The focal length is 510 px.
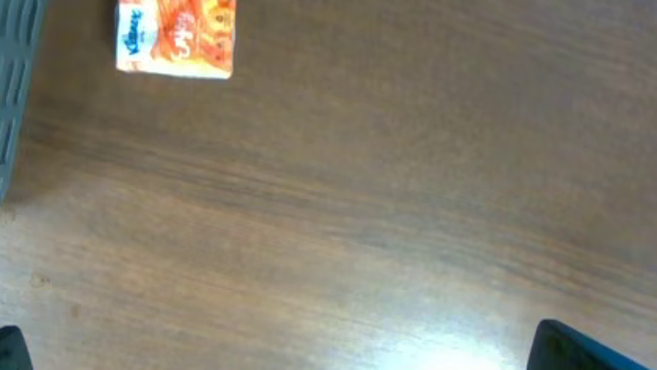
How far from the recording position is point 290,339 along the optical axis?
1.288 feet

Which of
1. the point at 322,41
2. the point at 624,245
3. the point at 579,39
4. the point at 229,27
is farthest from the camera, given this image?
the point at 624,245

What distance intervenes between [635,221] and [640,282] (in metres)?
0.052

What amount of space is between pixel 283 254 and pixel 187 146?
106 millimetres

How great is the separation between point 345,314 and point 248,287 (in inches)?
3.07

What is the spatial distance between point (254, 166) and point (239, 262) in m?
0.072

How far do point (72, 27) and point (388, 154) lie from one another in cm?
23.9

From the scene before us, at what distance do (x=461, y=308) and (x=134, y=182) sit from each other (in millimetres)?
268

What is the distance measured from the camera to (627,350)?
44.4 cm

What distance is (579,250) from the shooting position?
0.422 meters

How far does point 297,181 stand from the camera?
374mm

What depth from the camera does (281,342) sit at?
1.284 ft

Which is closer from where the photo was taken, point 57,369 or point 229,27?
point 229,27

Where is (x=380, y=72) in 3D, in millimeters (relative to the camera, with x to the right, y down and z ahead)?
(37, -81, 371)

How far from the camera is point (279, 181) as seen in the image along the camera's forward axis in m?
0.371

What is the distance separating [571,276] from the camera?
424 millimetres

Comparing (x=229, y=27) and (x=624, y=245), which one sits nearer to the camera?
(x=229, y=27)

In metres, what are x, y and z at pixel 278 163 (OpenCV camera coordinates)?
(-0.037, -0.016, 0.369)

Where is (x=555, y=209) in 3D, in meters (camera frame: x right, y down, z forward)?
(0.176, 0.019, 0.412)

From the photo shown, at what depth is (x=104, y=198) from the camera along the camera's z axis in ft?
1.152

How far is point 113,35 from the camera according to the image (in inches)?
13.18

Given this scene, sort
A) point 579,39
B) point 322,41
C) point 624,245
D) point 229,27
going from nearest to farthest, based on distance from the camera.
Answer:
point 229,27, point 322,41, point 579,39, point 624,245
